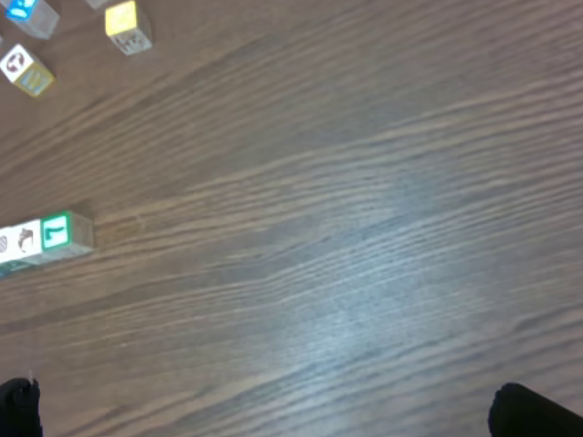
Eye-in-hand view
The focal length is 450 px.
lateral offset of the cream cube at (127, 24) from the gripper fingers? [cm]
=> left: 14 centimeters
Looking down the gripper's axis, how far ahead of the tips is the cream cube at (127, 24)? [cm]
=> approx. 37 centimeters
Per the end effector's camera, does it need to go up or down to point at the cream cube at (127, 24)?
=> up
